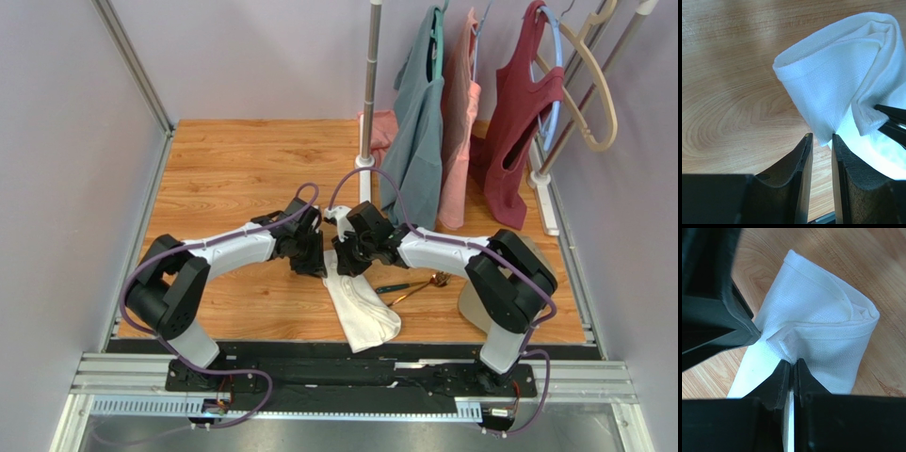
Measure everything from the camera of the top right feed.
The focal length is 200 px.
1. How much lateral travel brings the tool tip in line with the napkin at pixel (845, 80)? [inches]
0.6 inches to the right
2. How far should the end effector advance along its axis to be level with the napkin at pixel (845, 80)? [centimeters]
approximately 1.9 centimeters
